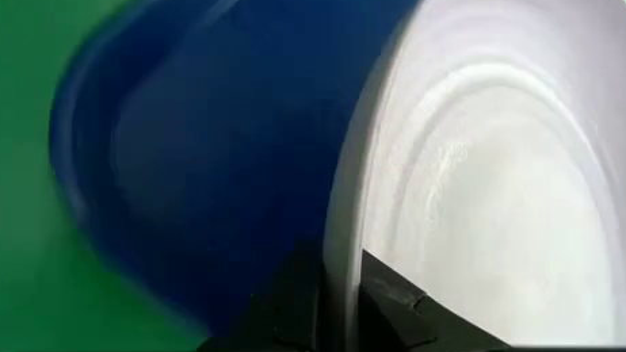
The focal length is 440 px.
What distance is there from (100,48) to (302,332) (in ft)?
0.460

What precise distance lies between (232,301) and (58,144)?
8.9cm

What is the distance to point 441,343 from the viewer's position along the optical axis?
0.061m

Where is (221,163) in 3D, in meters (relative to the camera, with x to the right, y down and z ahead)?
(-0.040, -0.006, 0.191)

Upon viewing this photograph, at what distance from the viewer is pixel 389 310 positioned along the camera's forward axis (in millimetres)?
70

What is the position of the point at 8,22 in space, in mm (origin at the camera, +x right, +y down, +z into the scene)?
(-115, -58, 162)

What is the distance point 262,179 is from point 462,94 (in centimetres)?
9.0

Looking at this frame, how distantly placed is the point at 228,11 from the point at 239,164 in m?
0.071

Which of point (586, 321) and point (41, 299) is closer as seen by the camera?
point (41, 299)

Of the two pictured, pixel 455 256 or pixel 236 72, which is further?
pixel 236 72

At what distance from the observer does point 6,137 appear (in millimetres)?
155

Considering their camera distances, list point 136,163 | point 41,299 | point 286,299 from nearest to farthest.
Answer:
point 286,299, point 41,299, point 136,163

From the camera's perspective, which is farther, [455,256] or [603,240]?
[603,240]

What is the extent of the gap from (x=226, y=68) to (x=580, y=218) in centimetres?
16.8

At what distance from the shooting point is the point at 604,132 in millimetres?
202

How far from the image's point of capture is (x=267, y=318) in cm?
6.6

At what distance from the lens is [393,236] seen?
0.460 ft

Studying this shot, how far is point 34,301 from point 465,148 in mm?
164

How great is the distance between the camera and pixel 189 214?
0.594 feet

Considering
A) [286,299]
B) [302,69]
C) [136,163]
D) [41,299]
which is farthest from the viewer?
[302,69]

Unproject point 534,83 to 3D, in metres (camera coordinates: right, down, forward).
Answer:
(0.091, -0.038, 0.186)

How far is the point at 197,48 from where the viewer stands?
0.193 m

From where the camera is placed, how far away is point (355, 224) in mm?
86
